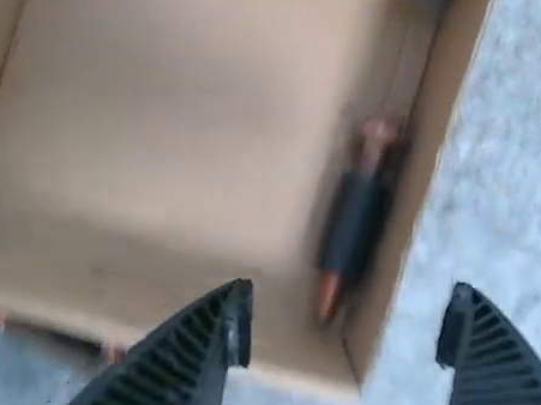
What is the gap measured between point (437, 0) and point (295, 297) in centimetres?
12.3

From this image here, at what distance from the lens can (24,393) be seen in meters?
0.21

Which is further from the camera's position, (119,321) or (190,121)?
(190,121)

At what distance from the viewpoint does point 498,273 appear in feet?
0.67

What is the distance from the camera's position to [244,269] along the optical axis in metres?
0.20

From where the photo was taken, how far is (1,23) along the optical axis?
0.626ft

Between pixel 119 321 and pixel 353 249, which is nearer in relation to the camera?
pixel 119 321

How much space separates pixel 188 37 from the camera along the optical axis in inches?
7.92

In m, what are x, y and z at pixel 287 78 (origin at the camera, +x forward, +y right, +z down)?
(0.201, 0.006, -0.046)

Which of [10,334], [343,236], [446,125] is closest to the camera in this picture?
[446,125]

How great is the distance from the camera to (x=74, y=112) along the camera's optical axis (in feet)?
0.67

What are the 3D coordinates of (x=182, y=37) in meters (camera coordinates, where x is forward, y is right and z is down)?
(0.201, -0.032, -0.061)

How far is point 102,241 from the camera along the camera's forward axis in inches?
8.03

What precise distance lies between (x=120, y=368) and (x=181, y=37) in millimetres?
140

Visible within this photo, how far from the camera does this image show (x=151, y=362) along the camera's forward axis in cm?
9.7

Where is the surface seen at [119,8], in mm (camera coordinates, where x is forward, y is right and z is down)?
(201, -55, -71)

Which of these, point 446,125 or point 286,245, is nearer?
point 446,125

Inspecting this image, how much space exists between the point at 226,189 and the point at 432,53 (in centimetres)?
9.1

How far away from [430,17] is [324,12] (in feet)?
0.13

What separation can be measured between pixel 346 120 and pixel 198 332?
0.12m

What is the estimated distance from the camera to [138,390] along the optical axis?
0.299 feet

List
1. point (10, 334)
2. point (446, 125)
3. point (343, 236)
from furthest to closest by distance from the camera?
point (10, 334)
point (343, 236)
point (446, 125)

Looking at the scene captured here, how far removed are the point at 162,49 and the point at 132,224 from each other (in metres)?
0.07
